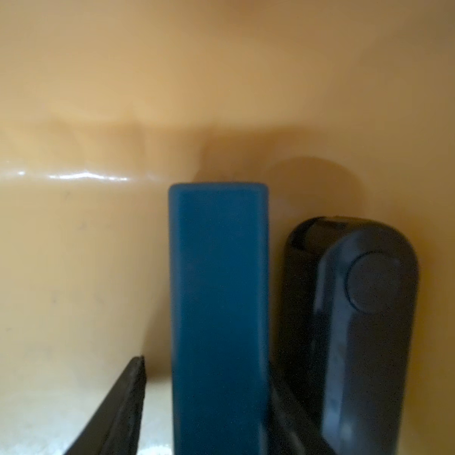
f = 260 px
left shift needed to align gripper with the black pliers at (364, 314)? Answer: no
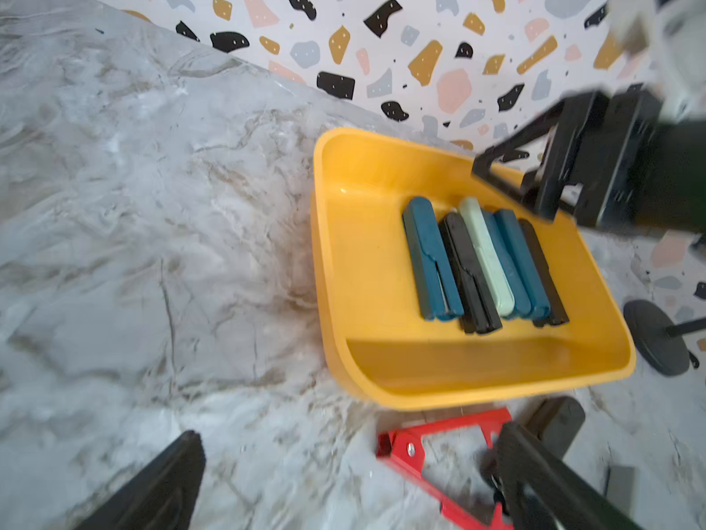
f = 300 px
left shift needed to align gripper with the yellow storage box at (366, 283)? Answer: no
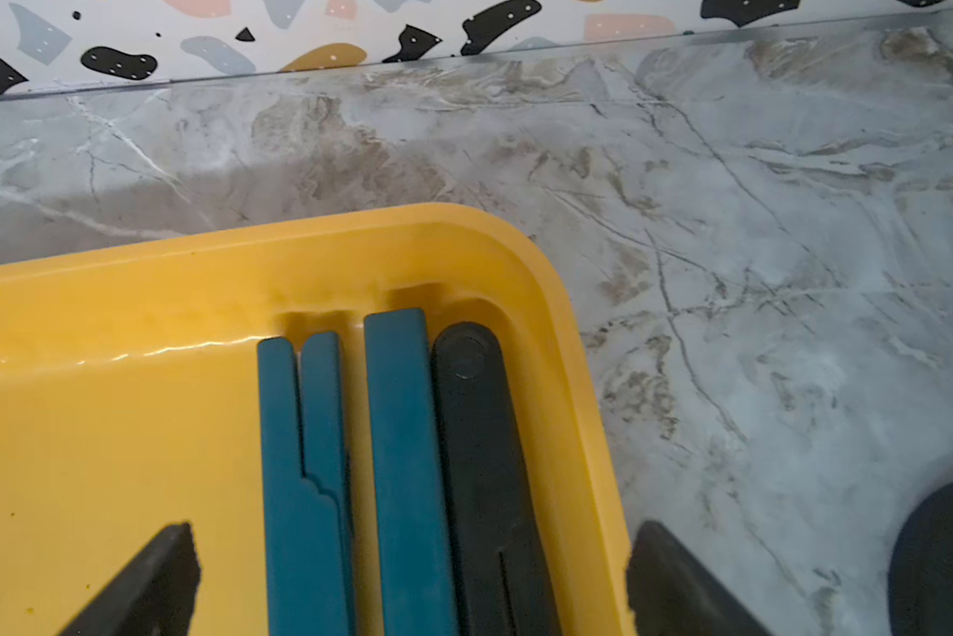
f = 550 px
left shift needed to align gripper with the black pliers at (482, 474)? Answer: no
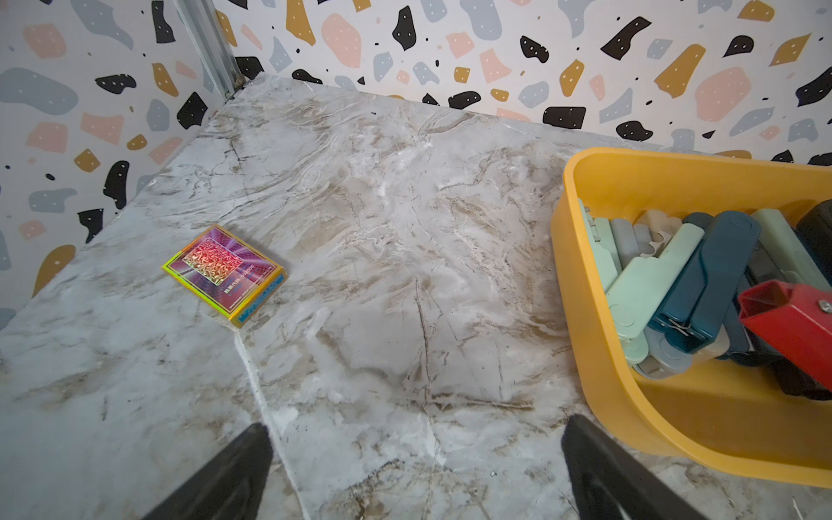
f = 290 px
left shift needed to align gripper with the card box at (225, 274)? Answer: yes
